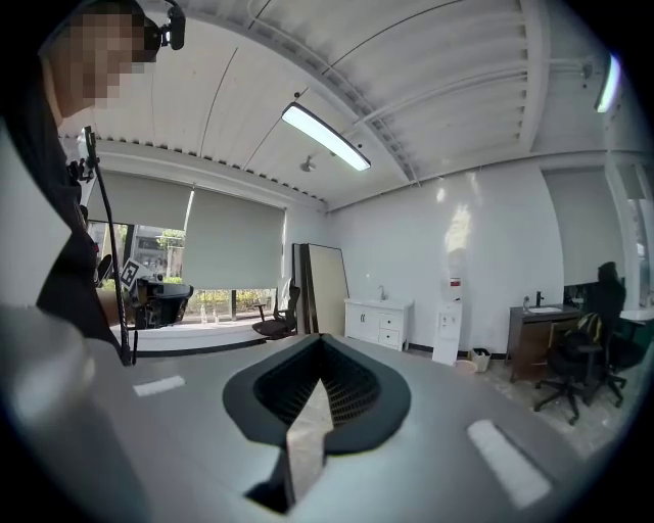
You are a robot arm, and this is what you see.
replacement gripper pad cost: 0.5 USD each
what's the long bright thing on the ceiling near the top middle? It's a ceiling light that's switched on.
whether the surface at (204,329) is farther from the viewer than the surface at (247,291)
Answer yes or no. No.
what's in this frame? A fisheye view of a bright room with a grey surface and a dark gripper-like part up close, a person at the left, and windows, cabinets and office chairs further back.
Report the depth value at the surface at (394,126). 4 ft.
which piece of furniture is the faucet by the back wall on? It's on the white cabinet with doors and drawers.
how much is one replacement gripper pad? One pad costs 0.5 USD.
